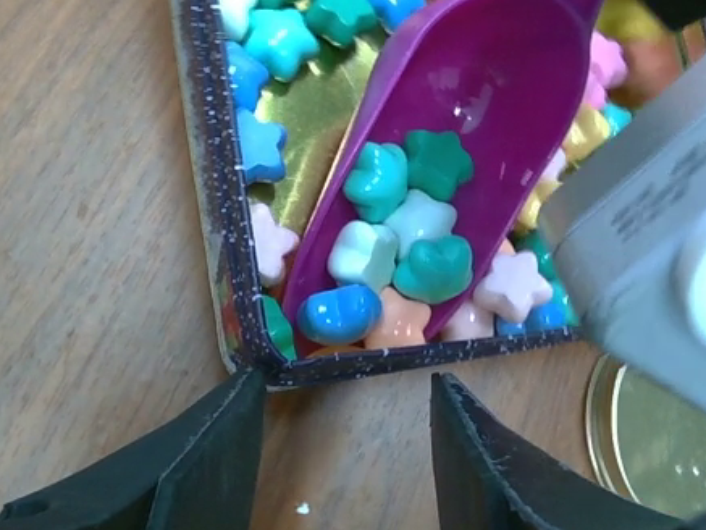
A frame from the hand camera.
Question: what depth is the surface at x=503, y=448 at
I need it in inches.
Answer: The depth is 3.8 inches.

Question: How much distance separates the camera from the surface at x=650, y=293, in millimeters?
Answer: The depth is 69 millimeters.

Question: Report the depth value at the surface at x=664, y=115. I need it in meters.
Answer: Roughly 0.078 meters from the viewpoint.

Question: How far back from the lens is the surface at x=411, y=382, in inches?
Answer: It's roughly 8.1 inches from the lens.

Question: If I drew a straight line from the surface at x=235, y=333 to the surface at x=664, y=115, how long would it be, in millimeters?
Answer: ~115 millimeters

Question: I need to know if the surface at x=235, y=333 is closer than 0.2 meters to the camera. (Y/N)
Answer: Y

